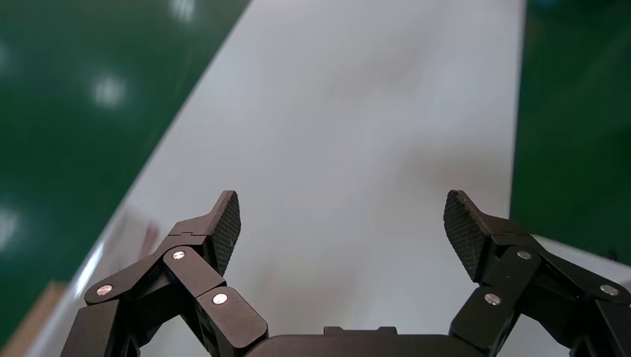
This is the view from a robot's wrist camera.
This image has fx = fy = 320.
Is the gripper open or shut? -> The gripper is open, with its two fingers spread apart.
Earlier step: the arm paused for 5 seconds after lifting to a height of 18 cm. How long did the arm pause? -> The arm paused for 5 seconds.
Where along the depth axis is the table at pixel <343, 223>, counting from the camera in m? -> 0.46 metres.
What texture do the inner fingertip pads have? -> The inner pads have a fine, bumpy grid texture.
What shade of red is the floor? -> Green
